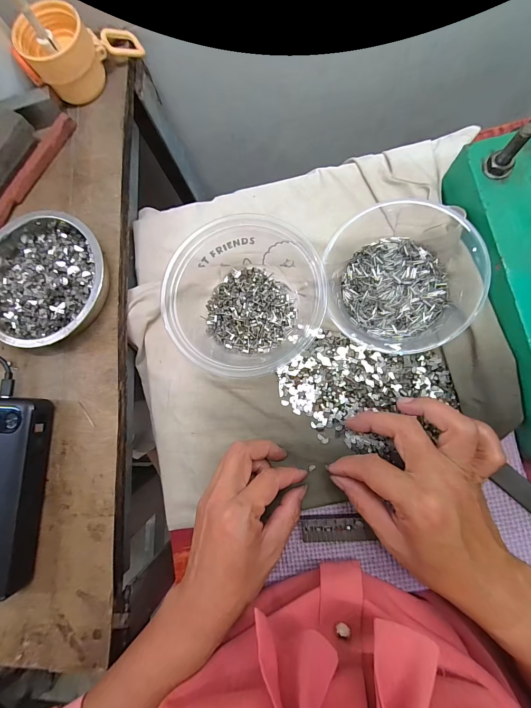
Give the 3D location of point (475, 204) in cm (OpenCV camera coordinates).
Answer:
(17.2, -12.2, 24.6)

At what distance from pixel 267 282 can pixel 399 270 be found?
0.398 feet

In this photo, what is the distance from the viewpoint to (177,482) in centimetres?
29.3

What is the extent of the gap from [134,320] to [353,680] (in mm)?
316

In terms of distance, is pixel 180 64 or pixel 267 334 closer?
pixel 267 334

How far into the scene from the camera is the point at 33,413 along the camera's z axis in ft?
0.858

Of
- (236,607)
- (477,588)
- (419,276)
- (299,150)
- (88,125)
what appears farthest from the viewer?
(299,150)

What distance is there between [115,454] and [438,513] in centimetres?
25.0

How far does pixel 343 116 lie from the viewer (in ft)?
1.471

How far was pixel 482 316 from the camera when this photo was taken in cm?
24.3

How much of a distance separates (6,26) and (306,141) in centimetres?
37.1

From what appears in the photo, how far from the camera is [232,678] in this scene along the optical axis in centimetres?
21.5

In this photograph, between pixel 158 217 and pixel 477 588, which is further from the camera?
pixel 158 217

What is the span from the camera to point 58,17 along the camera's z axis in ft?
0.929

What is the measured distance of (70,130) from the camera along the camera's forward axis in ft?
1.040

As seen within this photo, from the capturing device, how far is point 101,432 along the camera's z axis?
0.274 meters

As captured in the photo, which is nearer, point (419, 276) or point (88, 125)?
point (419, 276)

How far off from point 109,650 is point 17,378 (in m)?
0.244

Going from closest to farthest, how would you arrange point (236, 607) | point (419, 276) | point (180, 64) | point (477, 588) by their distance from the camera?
point (477, 588) < point (236, 607) < point (419, 276) < point (180, 64)

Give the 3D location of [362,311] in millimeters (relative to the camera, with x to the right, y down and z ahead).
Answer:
(88, -38, 274)

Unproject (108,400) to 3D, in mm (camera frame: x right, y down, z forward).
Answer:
(-140, 42, 275)

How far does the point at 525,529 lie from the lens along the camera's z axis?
243mm

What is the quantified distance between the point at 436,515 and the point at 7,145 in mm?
473
